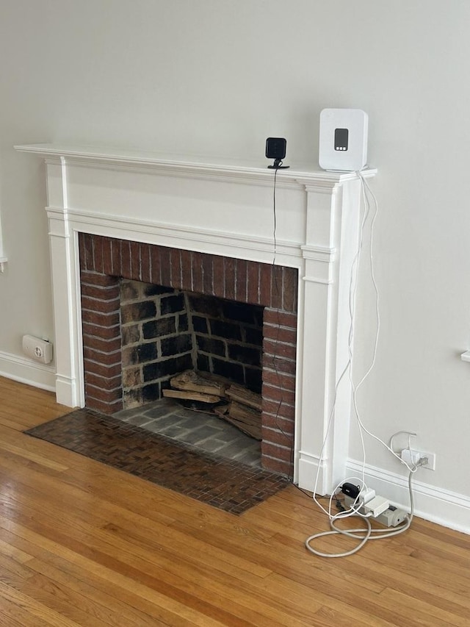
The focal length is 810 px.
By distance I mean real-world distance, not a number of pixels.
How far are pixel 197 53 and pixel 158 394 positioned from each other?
168 cm

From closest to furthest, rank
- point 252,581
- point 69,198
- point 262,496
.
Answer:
point 252,581 → point 262,496 → point 69,198

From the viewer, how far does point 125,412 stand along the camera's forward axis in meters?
3.90

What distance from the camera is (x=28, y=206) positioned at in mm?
4066

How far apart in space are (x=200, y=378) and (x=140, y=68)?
1.49m

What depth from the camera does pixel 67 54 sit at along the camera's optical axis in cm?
371

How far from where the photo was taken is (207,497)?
121 inches

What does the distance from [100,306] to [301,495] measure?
1.33 m

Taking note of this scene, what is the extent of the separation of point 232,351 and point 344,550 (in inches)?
54.4

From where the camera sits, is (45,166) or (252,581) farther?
(45,166)

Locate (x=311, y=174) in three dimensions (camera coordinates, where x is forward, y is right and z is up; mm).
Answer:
(2766, 263, 476)

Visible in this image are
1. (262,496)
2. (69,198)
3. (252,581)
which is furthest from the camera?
(69,198)

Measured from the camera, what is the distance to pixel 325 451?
10.0 ft

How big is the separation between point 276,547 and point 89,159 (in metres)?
1.83

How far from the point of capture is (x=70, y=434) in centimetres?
365

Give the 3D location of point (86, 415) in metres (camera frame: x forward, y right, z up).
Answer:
(3.86, -0.71, -0.49)

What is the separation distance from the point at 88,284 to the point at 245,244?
3.37 feet

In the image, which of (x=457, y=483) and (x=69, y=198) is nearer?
(x=457, y=483)

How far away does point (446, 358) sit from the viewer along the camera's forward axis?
2.80 meters

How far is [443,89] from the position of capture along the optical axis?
103 inches

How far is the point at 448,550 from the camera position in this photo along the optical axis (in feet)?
9.02

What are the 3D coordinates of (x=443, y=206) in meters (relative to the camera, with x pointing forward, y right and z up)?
(2.70, 0.70, 0.36)

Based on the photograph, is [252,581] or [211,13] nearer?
[252,581]
